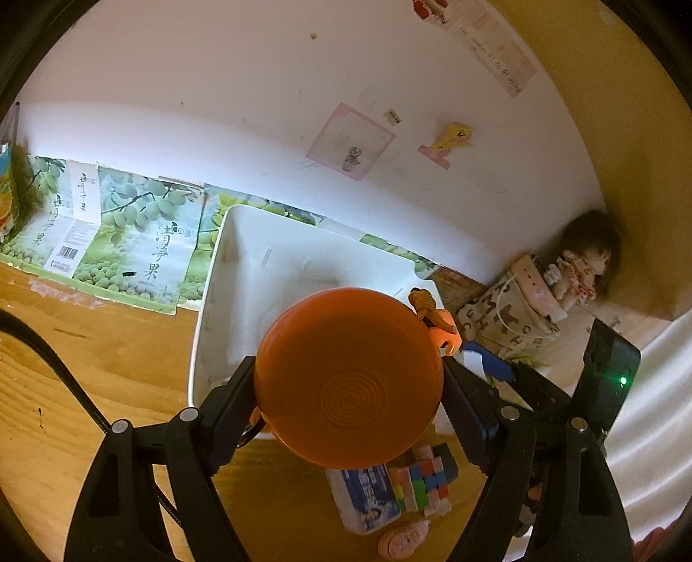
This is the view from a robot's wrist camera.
- Who is nearer to the camera, pixel (223, 311) or pixel (575, 286)?
= pixel (223, 311)
- Depth estimate for pixel (243, 305), please. (in meters)
= 0.307
- Distance, pixel (232, 475) to pixel (575, 286) (meters)?
= 0.609
- Report the point-to-point distance between pixel (223, 311) and pixel (243, 305). (in meters)
= 0.028
- Which has the larger distance to the camera, pixel (285, 457) or pixel (529, 228)?
= pixel (529, 228)
- Report the depth value at pixel (232, 475). (in meters)
= 0.186
- Between pixel (189, 170) and pixel (529, 228), what's the distance (meters)?
= 0.523
- More than 0.4 meters between the camera and pixel (189, 170)? Yes or no?
= no
